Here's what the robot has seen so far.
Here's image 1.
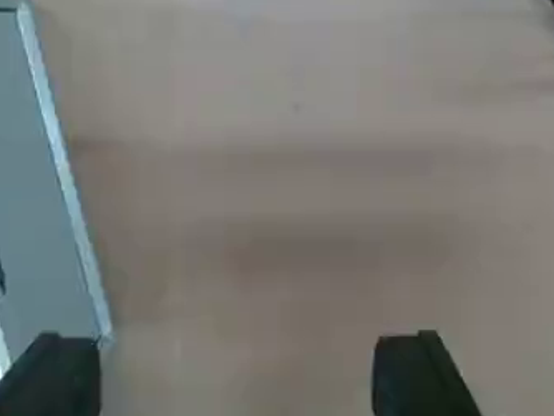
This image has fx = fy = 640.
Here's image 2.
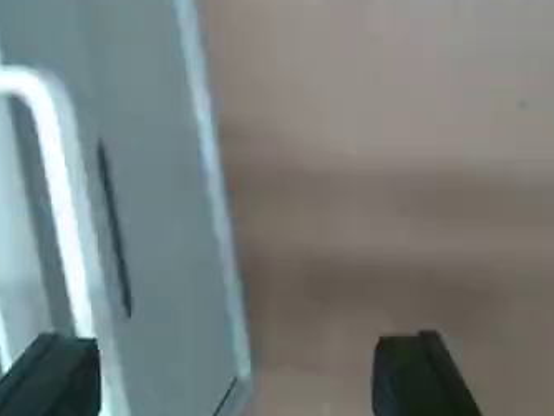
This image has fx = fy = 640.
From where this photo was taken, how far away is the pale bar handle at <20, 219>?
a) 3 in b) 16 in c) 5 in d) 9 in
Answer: d)
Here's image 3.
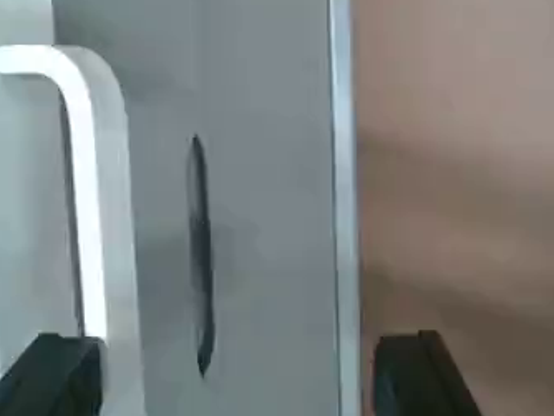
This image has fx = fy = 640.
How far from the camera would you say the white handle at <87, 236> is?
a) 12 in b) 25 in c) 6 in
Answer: c)
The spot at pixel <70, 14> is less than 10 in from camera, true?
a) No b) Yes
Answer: b)
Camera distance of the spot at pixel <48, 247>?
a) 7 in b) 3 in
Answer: a)
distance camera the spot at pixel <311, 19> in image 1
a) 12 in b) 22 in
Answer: b)
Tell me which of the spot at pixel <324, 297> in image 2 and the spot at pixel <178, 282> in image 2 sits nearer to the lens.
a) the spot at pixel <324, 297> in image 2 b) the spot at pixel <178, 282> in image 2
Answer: b)
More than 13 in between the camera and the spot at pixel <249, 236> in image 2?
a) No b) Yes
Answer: b)
